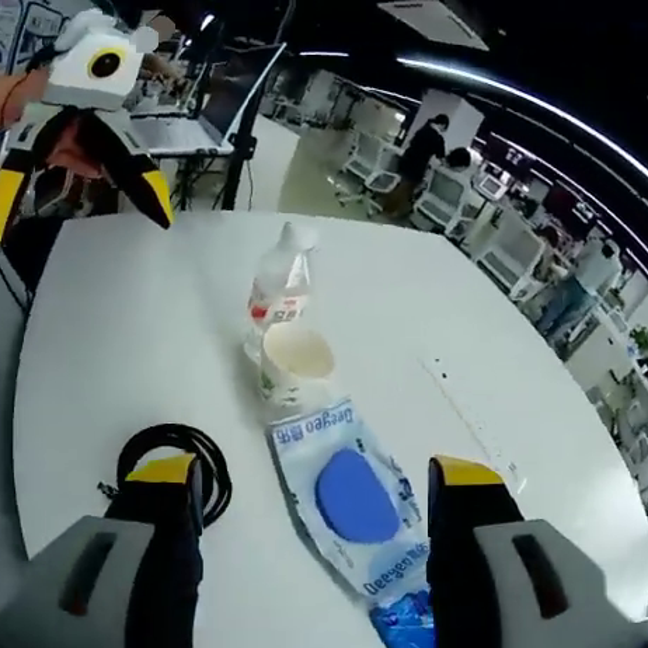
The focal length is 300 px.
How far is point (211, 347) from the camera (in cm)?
35.0
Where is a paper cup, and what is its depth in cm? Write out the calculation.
Pixel: (298, 358)
Edge pixels: (260, 367), (334, 367)
Size in the image = 334 − 260 = 74 px
Physical size ≈ 7.1 cm
Depth = focal length × physical size ÷ size in the image = 300 × 7.1 ÷ 74 = 28.8 cm
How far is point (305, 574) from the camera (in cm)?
19.6
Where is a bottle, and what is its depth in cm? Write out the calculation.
Pixel: (282, 284)
Edge pixels: (252, 286), (305, 301)
Size in the image = √((305 − 252)² + (301 − 286)²) = 55 px
Physical size ≈ 5.5 cm
Depth = focal length × physical size ÷ size in the image = 300 × 5.5 ÷ 55 = 30.0 cm
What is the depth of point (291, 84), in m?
3.733
